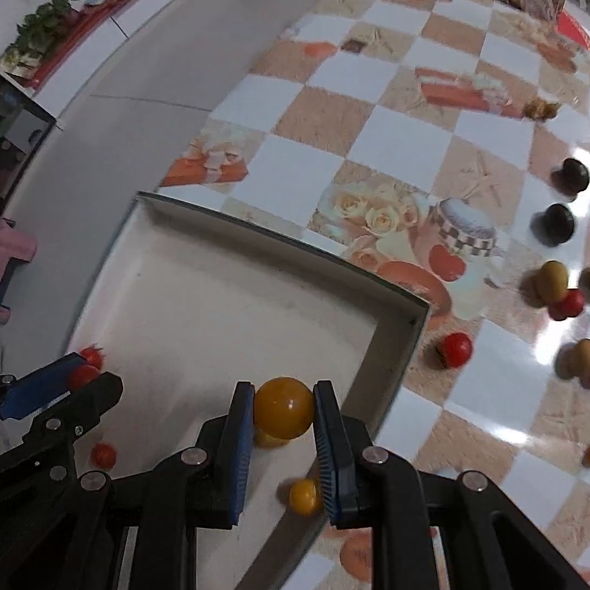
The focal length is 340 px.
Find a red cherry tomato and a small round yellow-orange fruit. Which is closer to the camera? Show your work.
Red cherry tomato: pixel (457, 348), depth ≈ 17.1 cm
Small round yellow-orange fruit: pixel (282, 402), depth ≈ 10.5 cm
Depths: 10.5 < 17.1
Answer: small round yellow-orange fruit
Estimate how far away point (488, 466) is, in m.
0.165
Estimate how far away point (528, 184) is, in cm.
19.0
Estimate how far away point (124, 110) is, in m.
1.088
